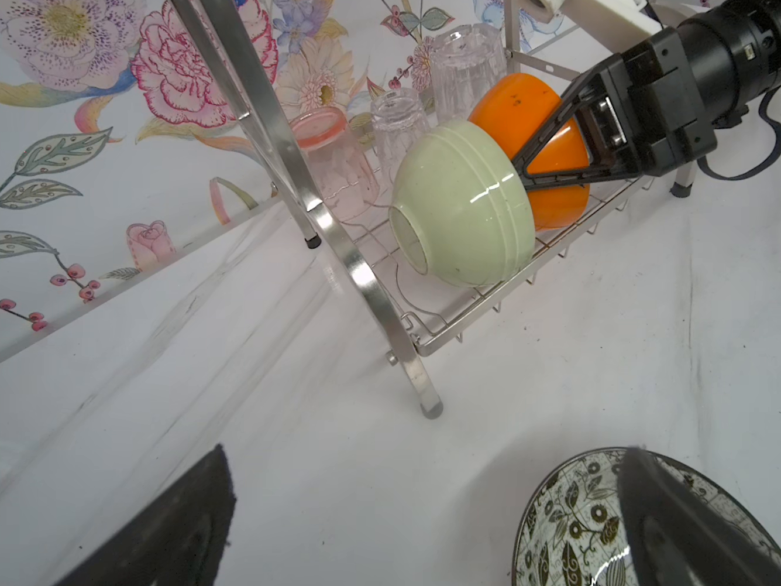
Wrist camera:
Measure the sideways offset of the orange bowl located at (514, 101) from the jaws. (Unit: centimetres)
6.4 centimetres to the right, more or less.
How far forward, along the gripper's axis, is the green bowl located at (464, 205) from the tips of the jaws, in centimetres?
Still 14.9 centimetres.
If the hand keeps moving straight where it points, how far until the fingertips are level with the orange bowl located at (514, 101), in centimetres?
The orange bowl located at (514, 101): 21.8 centimetres.
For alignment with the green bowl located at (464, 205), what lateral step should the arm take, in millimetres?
25 millimetres to the right, more or less.
